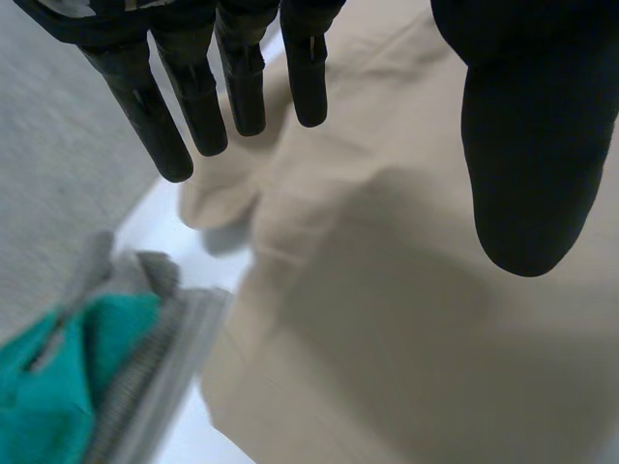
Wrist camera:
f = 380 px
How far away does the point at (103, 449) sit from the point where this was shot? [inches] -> I'd say 9.9 in.
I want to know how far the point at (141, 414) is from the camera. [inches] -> Depth: 10.1 in.
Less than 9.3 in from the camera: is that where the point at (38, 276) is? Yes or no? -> No
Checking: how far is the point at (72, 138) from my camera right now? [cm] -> Depth: 57.4 cm.
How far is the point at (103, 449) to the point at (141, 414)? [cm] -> About 3.1 cm apart.
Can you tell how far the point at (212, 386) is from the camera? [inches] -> I'd estimate 9.6 in.
